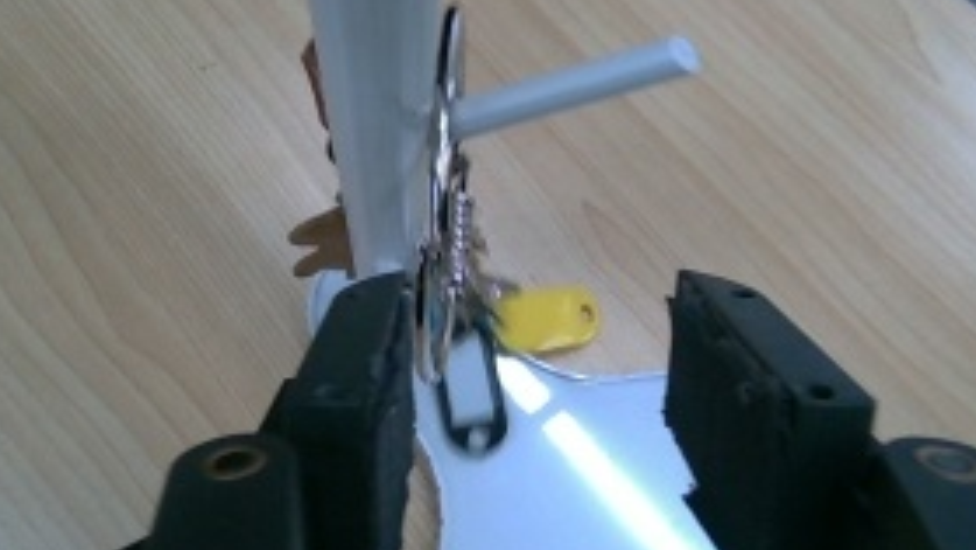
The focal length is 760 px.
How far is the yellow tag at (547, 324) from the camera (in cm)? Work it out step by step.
Physical size ≈ 2.5 cm
Endpoints: (547, 285), (547, 352)
Apparent size = 352 - 285 = 67 px
Depth = focal length × physical size / apparent size = 760 × 2.5 / 67 = 28.4 cm
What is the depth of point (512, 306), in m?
0.274
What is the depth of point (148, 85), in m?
0.301
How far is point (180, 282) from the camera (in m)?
0.278
